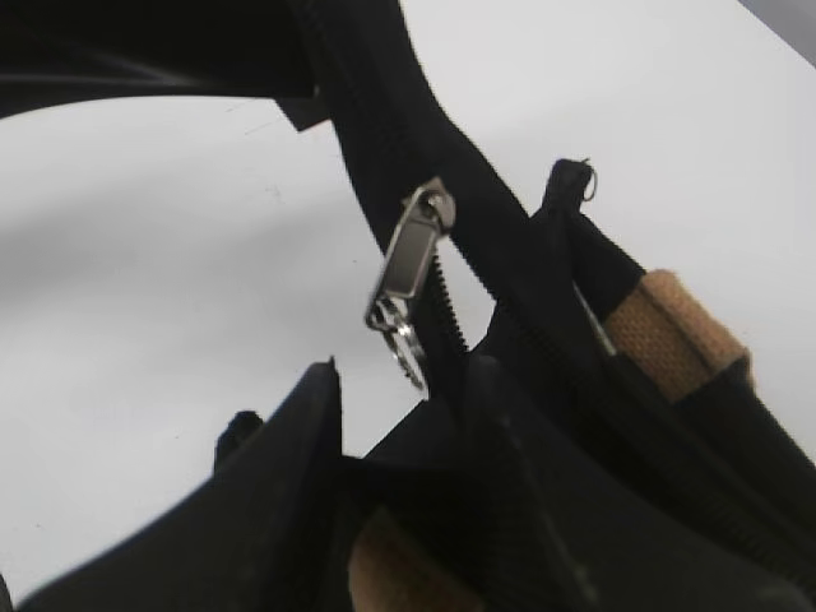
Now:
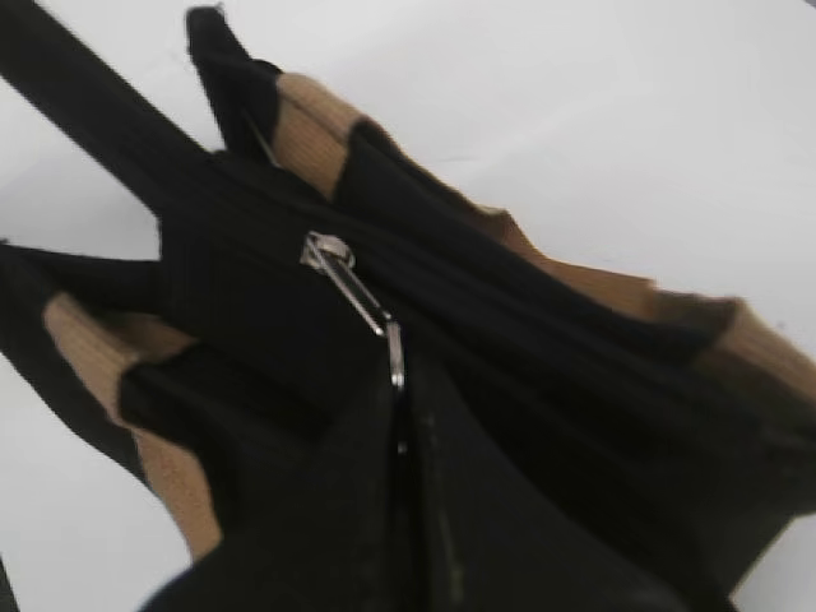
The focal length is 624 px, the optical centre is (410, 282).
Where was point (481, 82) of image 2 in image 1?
[613, 183]
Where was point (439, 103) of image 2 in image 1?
hidden
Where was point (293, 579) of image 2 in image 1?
on the gripper
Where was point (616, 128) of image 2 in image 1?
[755, 261]
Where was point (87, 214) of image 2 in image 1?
[167, 234]
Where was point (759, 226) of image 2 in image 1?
out of view
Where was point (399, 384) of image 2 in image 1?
on the gripper
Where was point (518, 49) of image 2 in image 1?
[655, 157]
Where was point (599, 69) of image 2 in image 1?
[740, 196]
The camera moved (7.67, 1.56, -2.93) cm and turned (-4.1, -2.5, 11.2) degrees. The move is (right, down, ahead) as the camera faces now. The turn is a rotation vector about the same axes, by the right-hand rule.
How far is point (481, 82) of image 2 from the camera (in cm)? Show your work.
Same point in image 1: (613, 183)
Lens distortion: small
Corrected for the turn = (613, 183) rotated by (4.1, 2.5, -11.2) degrees = (619, 93)
Disparity in x = 619 − 481 = 138 px
Pixels from centre = 619 − 410 = 209 px
Depth = (focal length × move right − pixels from centre × move ahead) / disparity = (624 × 7.67 − 209 × (-2.93)) / 138 = (4786.08 − (-612.37)) / 138 = 5398.45 / 138 = 39.1 cm
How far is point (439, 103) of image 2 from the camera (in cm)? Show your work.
Same point in image 1: hidden, so can't triangulate
Depth ≈ 39.3 cm
